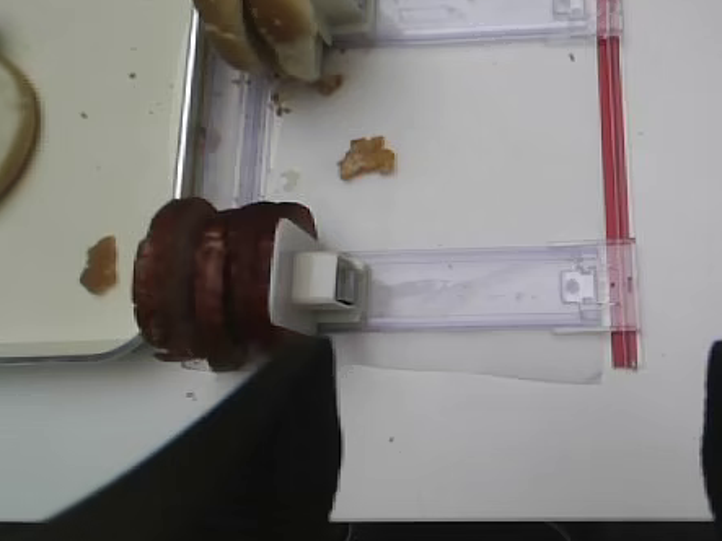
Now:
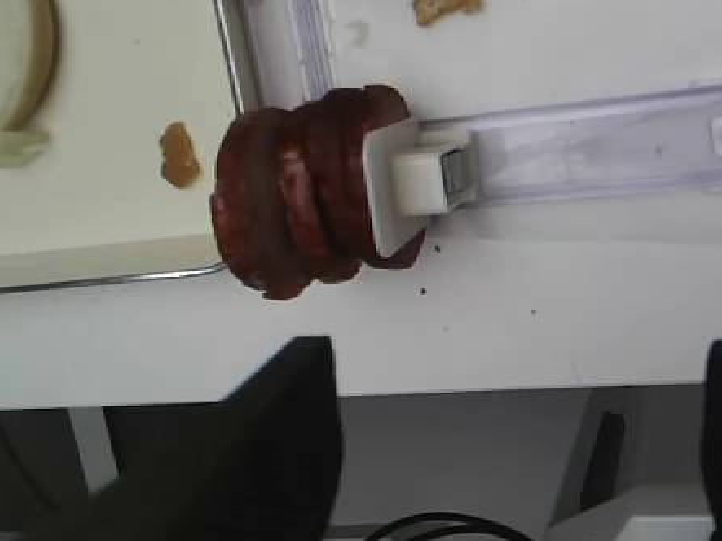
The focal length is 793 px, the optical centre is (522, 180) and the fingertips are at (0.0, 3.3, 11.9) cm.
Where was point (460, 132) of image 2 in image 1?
[358, 259]
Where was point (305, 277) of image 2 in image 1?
[196, 350]
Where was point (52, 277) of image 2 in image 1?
out of view
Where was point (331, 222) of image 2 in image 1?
[233, 295]
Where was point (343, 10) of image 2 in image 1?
[281, 163]
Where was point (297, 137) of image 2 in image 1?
[221, 223]
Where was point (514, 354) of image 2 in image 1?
[370, 485]
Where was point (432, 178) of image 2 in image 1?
[327, 271]
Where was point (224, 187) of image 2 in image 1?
[153, 235]
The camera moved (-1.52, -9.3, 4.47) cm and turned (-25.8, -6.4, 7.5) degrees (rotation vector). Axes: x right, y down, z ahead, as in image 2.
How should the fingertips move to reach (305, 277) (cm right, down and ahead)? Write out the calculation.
In image 1: (196, 350)
Lens distortion: small
Without the rotation = (196, 350) rotated by (25.8, 6.4, -7.5) degrees = (298, 22)
Disparity in y = 22 - 277 = -255 px
Pixels from centre = 22 - 180 = -158 px
Depth = (focal length * move down - pixels from centre * move ahead) / disparity = (793 * (-9.3) - (-158) * 4.47) / (-255) = (-7374.9 - (-706.26)) / (-255) = -6668.64 / (-255) = 26.2 cm
Right of the camera = (x - centre x) * depth / focal length = (305 - 522) * 26.2 / 793 = -7.2 cm
Down from the camera = (y - centre y) * depth / focal length = (277 - 180) * 26.2 / 793 = 3.2 cm
From the fingertips = (right, down, depth) - fingertips = (-7.2, 3.2, 26.2) - (0.0, 3.3, 11.9) = (-7.2, -0.1, 14.3) cm
Between the fingers? no
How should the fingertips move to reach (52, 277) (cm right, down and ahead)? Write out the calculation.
In image 1: out of view, so can't triangulate
Depth by eye: about 31.0 cm
Right of the camera: about -18.2 cm
Down from the camera: about 3.8 cm
From the fingertips = (right, down, depth) - fingertips = (-18.2, 3.8, 31.0) - (0.0, 3.3, 11.9) = (-18.2, 0.5, 19.1) cm
Between the fingers? no
